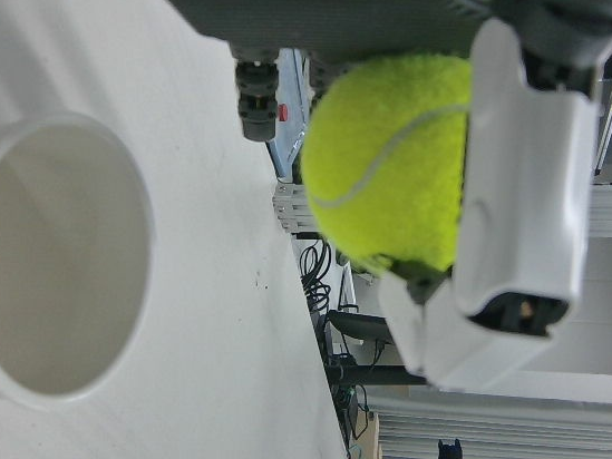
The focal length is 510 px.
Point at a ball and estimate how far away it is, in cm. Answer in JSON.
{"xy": [390, 163], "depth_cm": 8.7}
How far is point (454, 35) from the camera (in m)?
0.088
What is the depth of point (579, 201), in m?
0.069
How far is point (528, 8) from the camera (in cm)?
6.1
